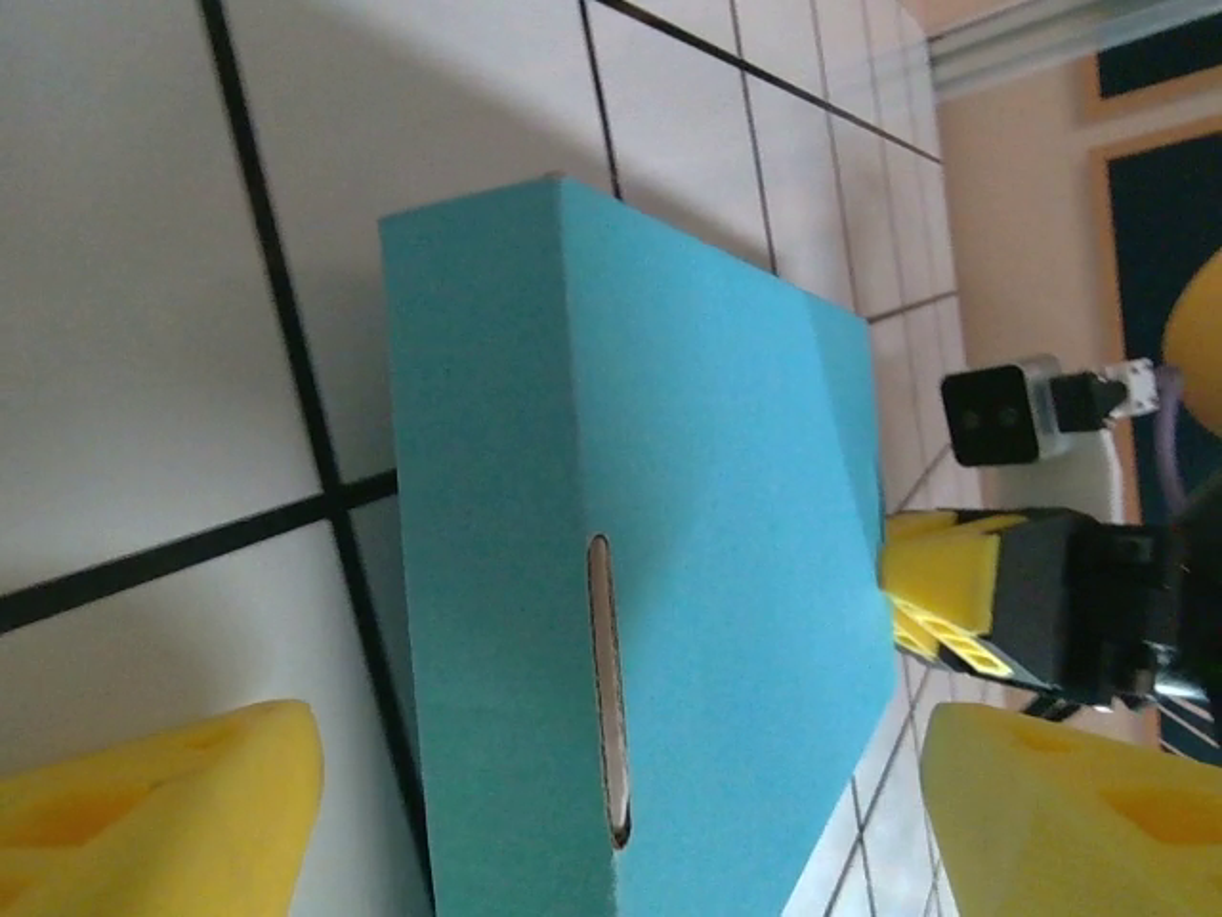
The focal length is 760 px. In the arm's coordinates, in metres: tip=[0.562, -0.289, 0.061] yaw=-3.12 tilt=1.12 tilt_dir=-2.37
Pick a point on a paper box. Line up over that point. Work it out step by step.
Paper box: at (604, 377)
Going straight down, the gripper lands at: (586, 734)
Error right in the image ≈ -0.003 m
Error up in the image ≈ 0.046 m
Image right, in the arm's axes = (cos(yaw), sin(yaw)) = (cos(-3.12), sin(-3.12)) = (-1.000, -0.022)
Image up, in the arm's axes = (-sin(yaw), cos(yaw)) = (0.022, -1.000)
Move = error right * image right + error up * image up = -0.003 * (-1.000, -0.022) + 0.046 * (0.022, -1.000) = (0.004, -0.046) m
Goal = tip + move = (0.562, -0.289) + (0.004, -0.046) = (0.566, -0.335) m
Distance to move = sqrt(0.004^2 + (-0.046)^2) = 0.046 m
Lined up before the move (within 0.02 m)? 0.046 >= 0.02, so no
